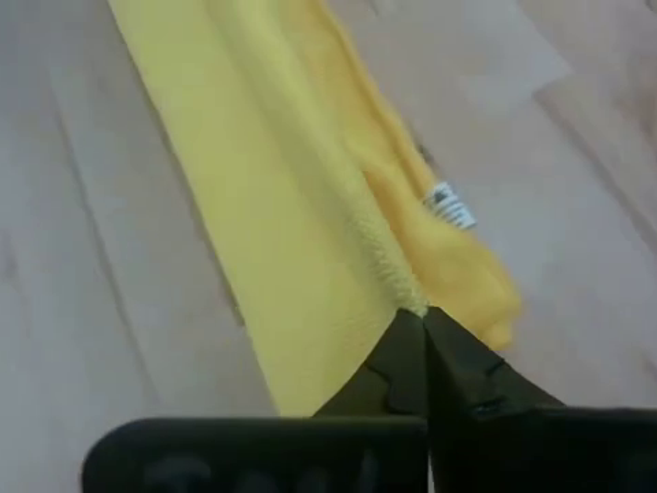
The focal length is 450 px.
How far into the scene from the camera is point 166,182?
21.1 cm

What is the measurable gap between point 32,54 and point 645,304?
0.316 metres

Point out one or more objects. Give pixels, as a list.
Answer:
- small white label (446, 206)

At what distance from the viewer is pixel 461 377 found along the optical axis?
0.068 m

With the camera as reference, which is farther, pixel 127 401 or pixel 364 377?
pixel 127 401

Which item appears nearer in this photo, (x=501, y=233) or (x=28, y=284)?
(x=501, y=233)

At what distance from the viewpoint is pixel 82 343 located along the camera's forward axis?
0.200m

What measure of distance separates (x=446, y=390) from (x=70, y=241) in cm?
20.0

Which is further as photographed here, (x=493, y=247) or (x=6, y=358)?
(x=6, y=358)

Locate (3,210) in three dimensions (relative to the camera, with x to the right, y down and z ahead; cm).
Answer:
(-15.7, -1.8, 22.9)

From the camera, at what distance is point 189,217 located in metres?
0.203

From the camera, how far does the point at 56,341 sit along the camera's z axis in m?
0.203

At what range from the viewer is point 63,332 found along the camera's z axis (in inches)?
8.01

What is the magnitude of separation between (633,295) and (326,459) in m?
0.160

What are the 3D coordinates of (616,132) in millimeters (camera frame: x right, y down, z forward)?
(115, -46, 167)

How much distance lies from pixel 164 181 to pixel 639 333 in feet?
0.673

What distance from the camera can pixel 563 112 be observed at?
0.174 meters

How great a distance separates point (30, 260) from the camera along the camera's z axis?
217mm
